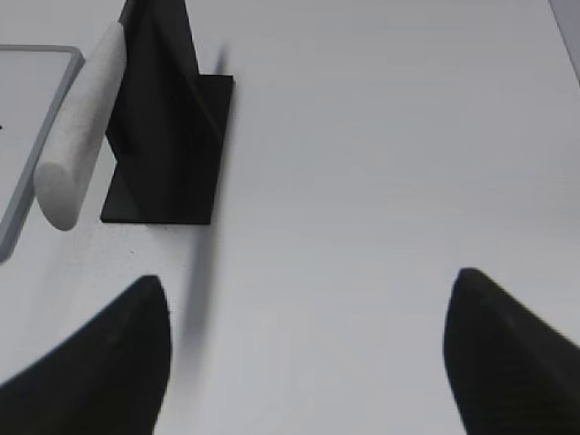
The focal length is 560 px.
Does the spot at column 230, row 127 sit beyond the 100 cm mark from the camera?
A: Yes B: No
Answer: B
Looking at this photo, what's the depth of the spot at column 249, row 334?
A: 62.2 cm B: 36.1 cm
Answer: B
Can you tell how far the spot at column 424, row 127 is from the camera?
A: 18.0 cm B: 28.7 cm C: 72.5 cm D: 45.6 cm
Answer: D
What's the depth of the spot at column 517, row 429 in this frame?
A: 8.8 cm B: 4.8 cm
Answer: A
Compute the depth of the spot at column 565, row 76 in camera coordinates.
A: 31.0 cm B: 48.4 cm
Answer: B
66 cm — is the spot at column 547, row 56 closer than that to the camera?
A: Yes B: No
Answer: A
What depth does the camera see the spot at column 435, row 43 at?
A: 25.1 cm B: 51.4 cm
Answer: B
